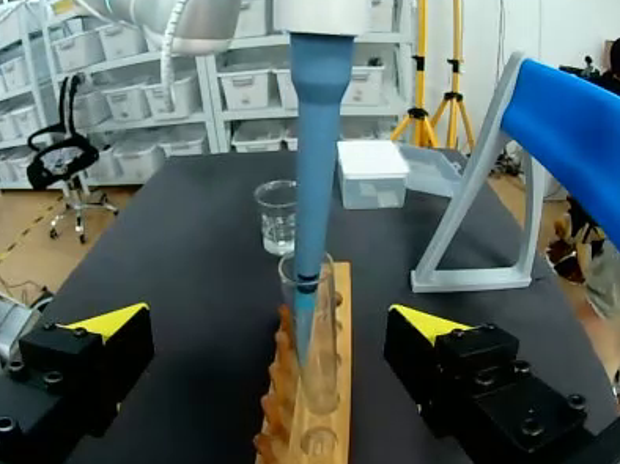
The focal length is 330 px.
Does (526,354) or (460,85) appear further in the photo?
(460,85)

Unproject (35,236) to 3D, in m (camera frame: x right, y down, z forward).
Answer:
(-1.852, 0.095, 1.700)

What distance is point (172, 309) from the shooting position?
0.36 metres

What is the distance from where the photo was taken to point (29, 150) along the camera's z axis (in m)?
2.10

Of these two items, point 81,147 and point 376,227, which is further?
point 81,147

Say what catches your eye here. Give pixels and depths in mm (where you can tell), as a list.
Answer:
- light wooden test tube rack [306,453]: 164 mm
- small clear glass beaker [277,217]

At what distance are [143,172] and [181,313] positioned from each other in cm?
193.7

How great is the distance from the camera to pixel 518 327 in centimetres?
31.5

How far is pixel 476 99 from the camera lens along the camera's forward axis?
6.998 feet

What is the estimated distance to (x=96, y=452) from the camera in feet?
0.68

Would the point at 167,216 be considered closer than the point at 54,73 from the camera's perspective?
Yes

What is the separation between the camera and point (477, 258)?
1.358 ft

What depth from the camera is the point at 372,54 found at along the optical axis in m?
1.93

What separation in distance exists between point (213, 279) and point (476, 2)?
97.13 inches

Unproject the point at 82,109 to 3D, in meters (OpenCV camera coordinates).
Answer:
(-1.504, -0.789, 1.720)

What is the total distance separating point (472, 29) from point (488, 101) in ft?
1.84

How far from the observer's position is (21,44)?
166.7 centimetres

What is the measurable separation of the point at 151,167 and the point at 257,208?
1.74 m
